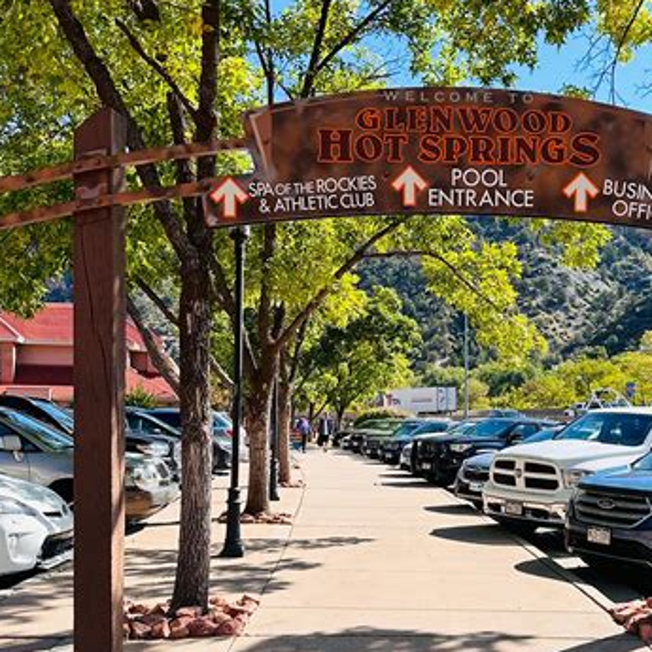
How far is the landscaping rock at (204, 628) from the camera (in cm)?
747.3
